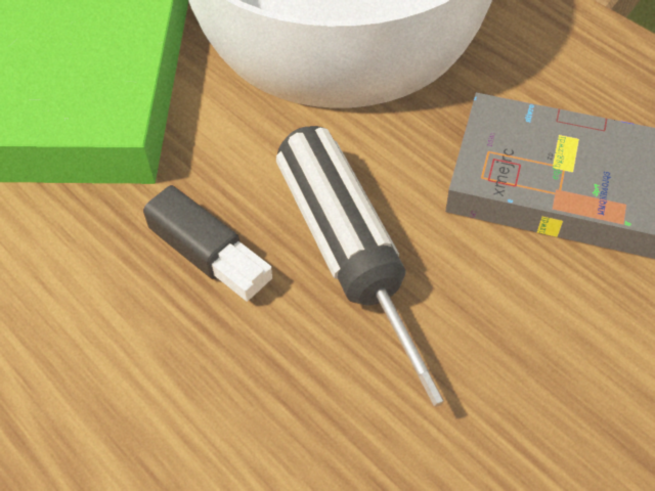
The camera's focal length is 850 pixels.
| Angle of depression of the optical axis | 56° |
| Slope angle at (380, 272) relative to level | 46° |
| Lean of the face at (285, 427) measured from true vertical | 90° |
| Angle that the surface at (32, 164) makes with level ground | 90° |
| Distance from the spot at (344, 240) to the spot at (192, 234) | 5 cm |
